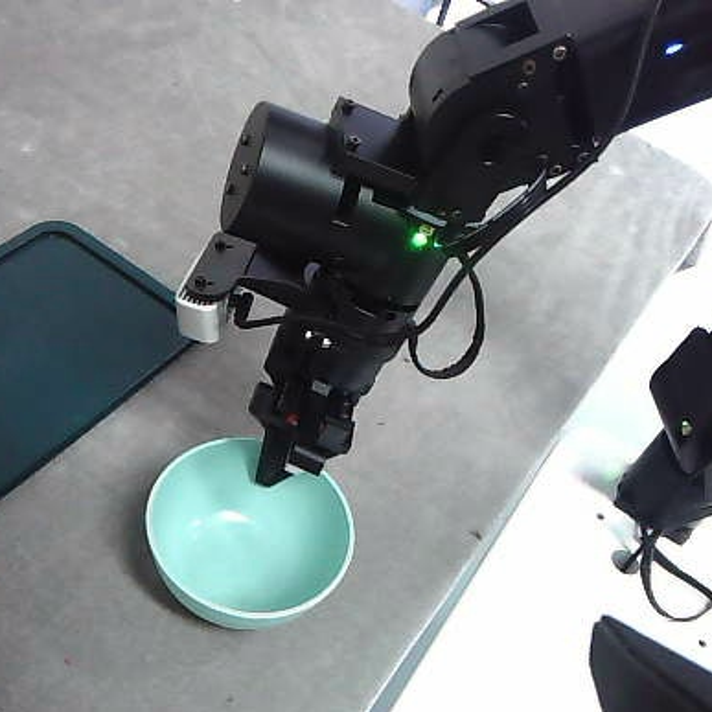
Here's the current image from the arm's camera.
Where does the bowl at <247, 554> sit, left or right, with respect to the gripper?
=> Left.
If the gripper moves 200 mm in the direction it points, is it still short of the bowl at <247, 554>, or not? (Y/N)
=> Y.
